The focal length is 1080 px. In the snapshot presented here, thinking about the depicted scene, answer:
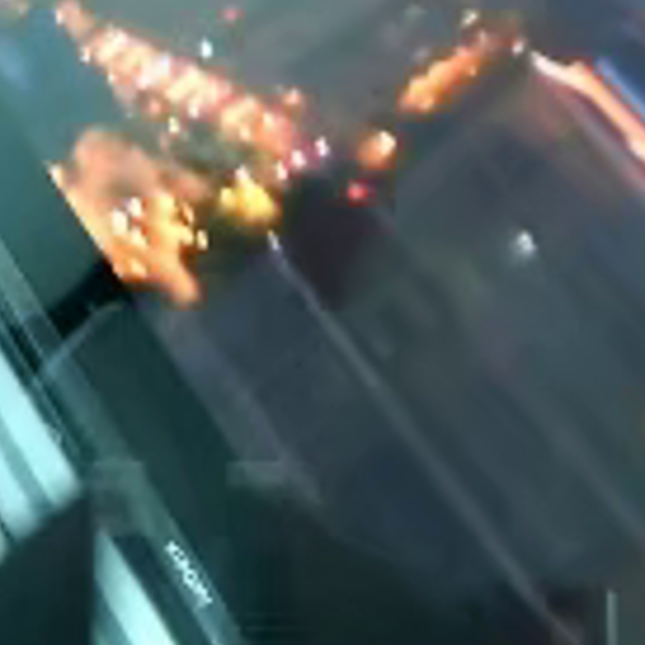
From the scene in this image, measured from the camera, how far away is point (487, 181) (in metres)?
0.444

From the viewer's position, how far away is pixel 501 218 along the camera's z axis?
0.439 meters

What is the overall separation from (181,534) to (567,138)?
0.218 metres

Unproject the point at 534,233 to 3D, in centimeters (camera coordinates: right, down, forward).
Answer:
(8.1, -3.4, 43.5)

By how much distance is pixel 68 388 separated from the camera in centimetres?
46.1

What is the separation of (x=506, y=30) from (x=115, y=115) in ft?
0.569

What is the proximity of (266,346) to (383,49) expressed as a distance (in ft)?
0.449

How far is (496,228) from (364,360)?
2.85 inches

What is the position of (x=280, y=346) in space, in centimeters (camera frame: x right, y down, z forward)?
(-1.7, 1.0, 44.5)

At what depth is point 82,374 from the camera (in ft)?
1.514

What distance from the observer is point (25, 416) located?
0.466 m

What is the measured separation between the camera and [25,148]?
501 millimetres

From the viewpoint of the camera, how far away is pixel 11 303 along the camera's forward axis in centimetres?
48.0

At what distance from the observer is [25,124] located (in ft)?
1.655

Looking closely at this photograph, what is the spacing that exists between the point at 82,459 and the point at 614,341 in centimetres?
21.7

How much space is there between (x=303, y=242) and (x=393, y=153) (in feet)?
0.169

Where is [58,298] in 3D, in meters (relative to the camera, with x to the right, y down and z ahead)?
(-0.118, -0.011, 0.475)

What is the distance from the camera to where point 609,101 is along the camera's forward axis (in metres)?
0.444
